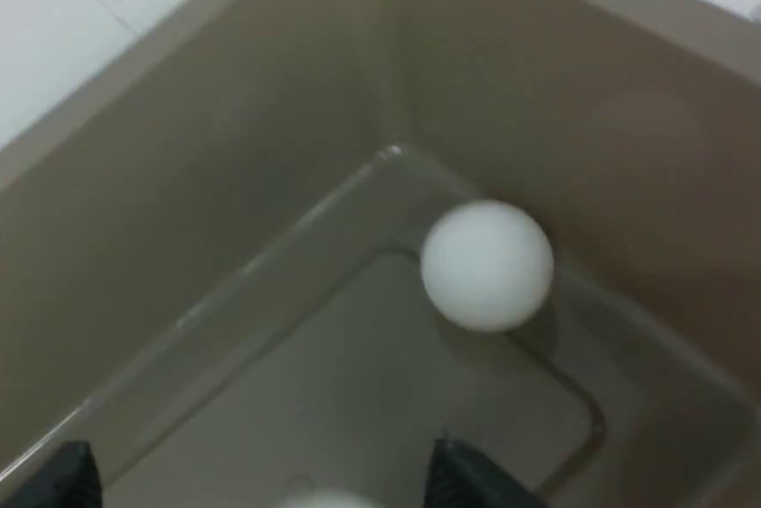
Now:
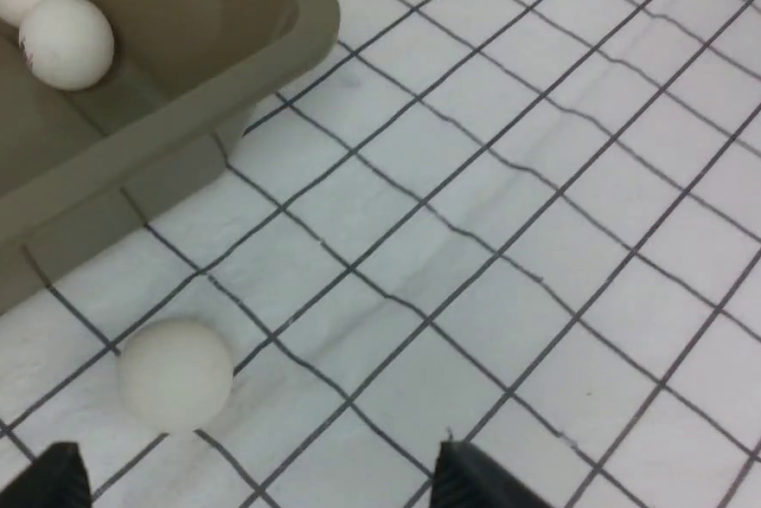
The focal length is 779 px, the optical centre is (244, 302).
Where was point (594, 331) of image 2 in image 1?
out of view
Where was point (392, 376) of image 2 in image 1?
out of view
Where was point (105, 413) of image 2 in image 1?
out of view
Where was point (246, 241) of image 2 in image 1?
out of view
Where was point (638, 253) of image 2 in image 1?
out of view
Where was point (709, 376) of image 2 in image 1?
out of view
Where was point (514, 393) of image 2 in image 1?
out of view
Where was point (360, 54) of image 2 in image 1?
out of view
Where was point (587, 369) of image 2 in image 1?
out of view
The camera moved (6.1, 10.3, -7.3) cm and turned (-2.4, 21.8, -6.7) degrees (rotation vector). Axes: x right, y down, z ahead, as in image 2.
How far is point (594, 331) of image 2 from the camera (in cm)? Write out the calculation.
In image 1: out of view, so can't triangulate
Depth ≈ 31.5 cm
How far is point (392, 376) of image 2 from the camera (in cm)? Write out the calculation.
In image 1: out of view, so can't triangulate
Depth ≈ 29.7 cm
